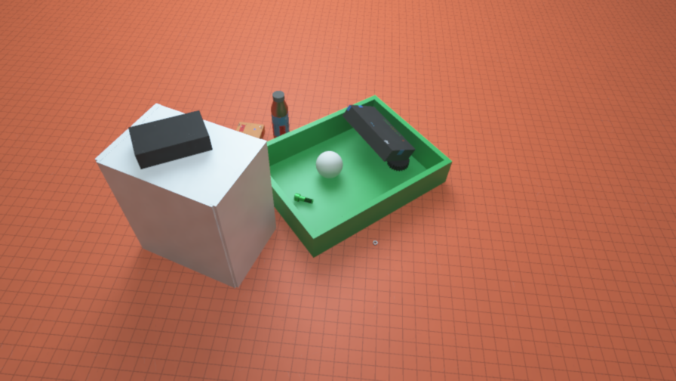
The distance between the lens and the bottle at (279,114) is 113.5 centimetres.
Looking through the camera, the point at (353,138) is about 122.1 centimetres away.
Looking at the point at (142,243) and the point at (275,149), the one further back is the point at (275,149).
